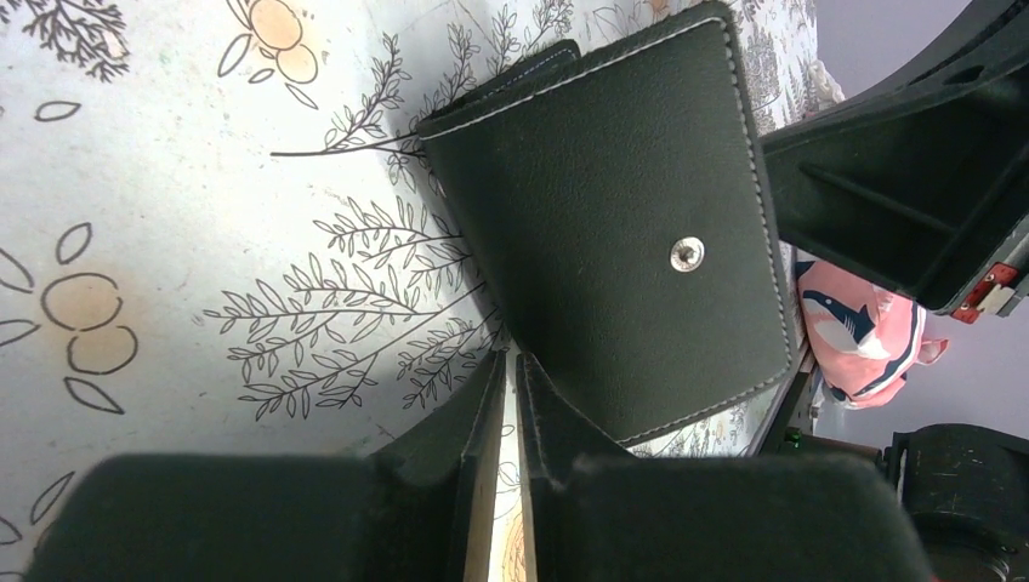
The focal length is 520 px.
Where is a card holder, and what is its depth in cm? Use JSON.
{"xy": [595, 157], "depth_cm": 12.0}
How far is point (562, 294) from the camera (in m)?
0.134
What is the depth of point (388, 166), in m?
0.122
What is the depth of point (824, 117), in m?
0.171
